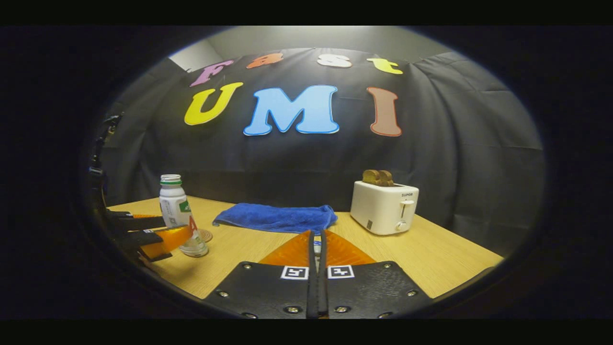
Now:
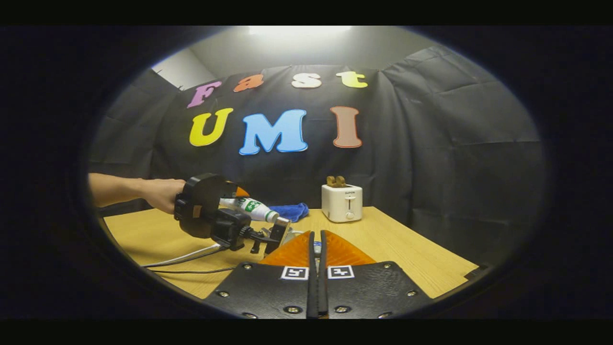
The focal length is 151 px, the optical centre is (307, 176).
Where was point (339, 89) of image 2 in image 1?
[373, 72]
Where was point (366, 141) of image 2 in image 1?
[406, 131]
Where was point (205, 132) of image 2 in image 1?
[204, 109]
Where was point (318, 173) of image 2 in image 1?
[348, 165]
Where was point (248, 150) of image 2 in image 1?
[256, 129]
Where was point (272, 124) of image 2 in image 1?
[292, 99]
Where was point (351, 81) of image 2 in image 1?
[384, 66]
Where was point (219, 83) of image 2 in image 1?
[231, 62]
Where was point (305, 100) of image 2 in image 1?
[334, 78]
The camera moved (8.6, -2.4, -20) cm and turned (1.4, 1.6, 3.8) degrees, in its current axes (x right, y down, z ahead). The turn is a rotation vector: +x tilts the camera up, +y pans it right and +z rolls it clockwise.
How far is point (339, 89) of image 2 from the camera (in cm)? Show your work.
In image 1: (373, 72)
Lens distortion: too large to triangulate
Depth ~ 77.8 cm
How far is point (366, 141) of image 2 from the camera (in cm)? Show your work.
In image 1: (406, 131)
Lens distortion: too large to triangulate
Depth ~ 73.7 cm
